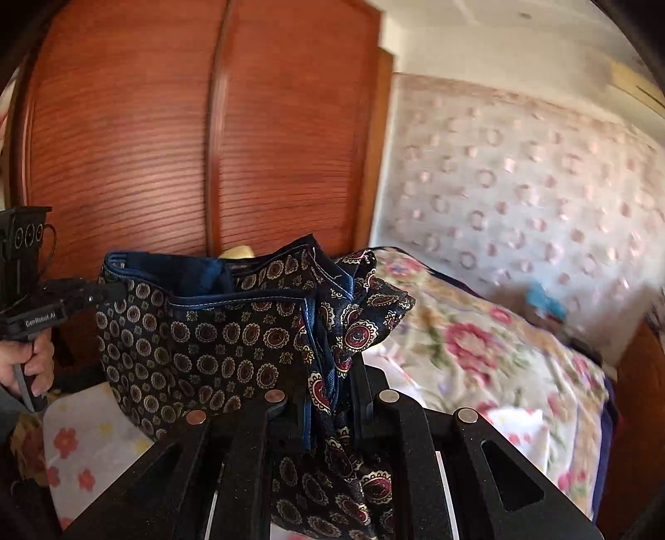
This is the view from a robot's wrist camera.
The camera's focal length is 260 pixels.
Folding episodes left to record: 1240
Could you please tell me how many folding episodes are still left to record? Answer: There are 1240 folding episodes left to record.
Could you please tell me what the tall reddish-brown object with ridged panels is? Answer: A wooden wardrobe
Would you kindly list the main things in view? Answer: In view are a dark patterned fabric item, black gripper jaws, a wooden wardrobe, a bed with floral bedding, a patterned wall and part of a person's hand.
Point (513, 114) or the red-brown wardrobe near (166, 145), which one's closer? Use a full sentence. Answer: The red-brown wardrobe near (166, 145) and point (513, 114) differ in depth, and the closer of them is the red-brown wardrobe near (166, 145).
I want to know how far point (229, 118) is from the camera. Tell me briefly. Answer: The picture puts point (229, 118) at a depth of 64.7 centimetres.
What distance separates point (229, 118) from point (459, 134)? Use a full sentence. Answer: Measured in 3D, the distance from point (229, 118) to point (459, 134) is 160.7 centimetres.
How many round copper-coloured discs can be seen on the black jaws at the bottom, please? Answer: Four discs
